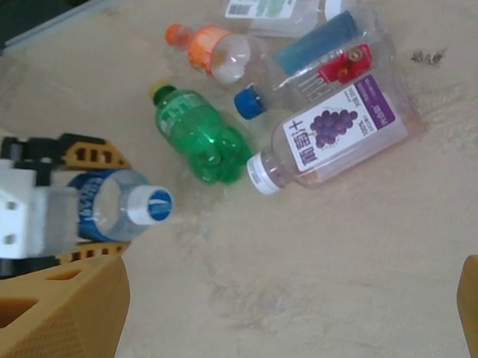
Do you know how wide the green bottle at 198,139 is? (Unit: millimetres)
Somewhere near 58 mm.
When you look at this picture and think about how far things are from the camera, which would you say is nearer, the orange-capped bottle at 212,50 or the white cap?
Going with the white cap.
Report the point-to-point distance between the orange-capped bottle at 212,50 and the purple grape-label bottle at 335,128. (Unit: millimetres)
Looks like 168 mm.
